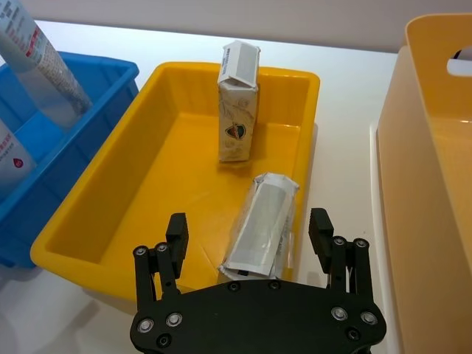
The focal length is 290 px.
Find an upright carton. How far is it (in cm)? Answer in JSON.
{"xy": [237, 110], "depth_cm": 25.3}
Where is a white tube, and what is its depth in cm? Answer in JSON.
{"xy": [37, 60], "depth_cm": 26.7}
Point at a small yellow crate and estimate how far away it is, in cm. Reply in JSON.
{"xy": [111, 193], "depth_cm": 26.3}
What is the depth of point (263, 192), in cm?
16.9
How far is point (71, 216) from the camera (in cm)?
22.1
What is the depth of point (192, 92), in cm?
34.3
